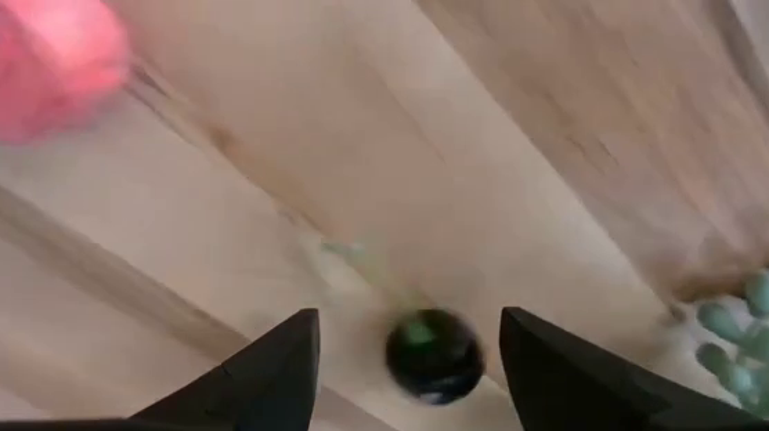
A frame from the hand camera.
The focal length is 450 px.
**Question:** To grasp the small dark berry @ (x=434, y=354), what opening width is needed? Spell it out.
**Answer:** twenty-seven millimetres

**Question:** Camera distance of the small dark berry @ (x=434, y=354)? Spell it out.
**Answer:** one hundred sixteen millimetres

